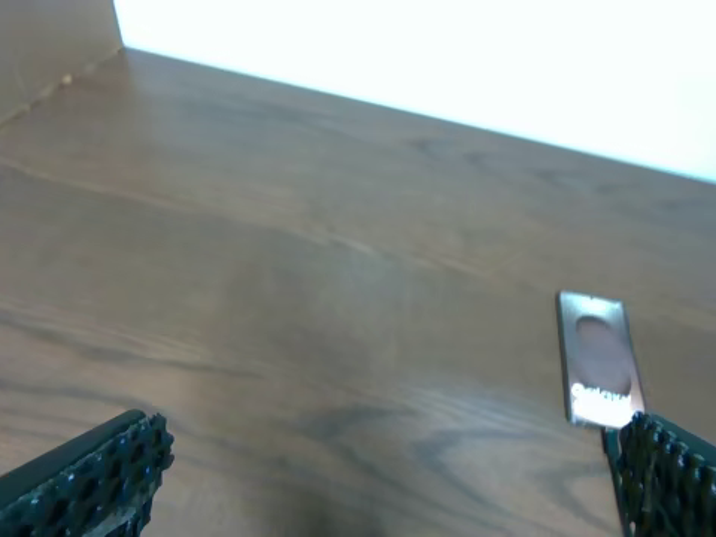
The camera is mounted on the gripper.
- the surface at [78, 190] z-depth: 58.1 cm
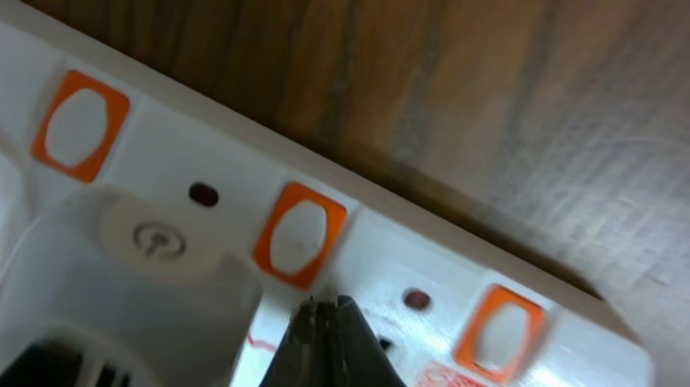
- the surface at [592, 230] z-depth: 12.0 cm
